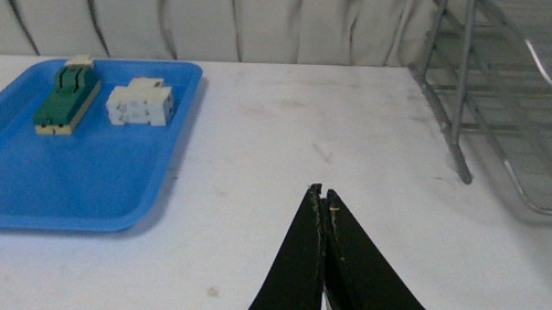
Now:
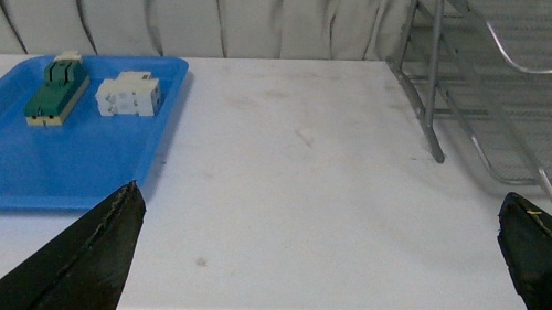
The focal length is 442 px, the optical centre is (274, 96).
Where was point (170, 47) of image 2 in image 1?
[184, 51]
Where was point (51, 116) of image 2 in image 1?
[60, 125]
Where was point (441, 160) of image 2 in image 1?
[468, 181]
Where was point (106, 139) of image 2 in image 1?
[116, 151]
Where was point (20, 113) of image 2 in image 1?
[29, 121]
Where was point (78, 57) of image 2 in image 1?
[90, 62]
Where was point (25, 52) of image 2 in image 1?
[37, 53]
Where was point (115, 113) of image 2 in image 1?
[126, 122]
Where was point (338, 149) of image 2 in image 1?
[358, 166]
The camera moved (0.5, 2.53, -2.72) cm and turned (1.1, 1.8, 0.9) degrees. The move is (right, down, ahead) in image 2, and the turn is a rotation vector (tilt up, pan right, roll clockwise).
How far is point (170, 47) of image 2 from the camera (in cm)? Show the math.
Same point in image 1: (184, 51)
Lens distortion: small
Corrected for the turn = (184, 51) rotated by (-1.1, -1.8, -0.9) degrees = (169, 61)
Shift in y = 61 − 47 = 14 px
Pixels from centre = 61 − 96 = -35 px
Depth = (focal length × move down − pixels from centre × move ahead) ÷ shift = (442 × 2.53 − (-35) × (-2.72)) ÷ 14 = (1118.26 − 95.2) ÷ 14 = 1023.06 ÷ 14 = 73.1 cm
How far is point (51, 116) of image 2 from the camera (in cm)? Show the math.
Same point in image 1: (60, 125)
Lens distortion: small
Corrected for the turn = (60, 125) rotated by (-1.1, -1.8, -0.9) degrees = (43, 138)
Shift in y = 138 − 116 = 22 px
Pixels from centre = 138 − 96 = 42 px
Depth = (focal length × move down − pixels from centre × move ahead) ÷ shift = (442 × 2.53 − 42 × (-2.72)) ÷ 22 = (1118.26 − (-114.24)) ÷ 22 = 1232.5 ÷ 22 = 56.0 cm
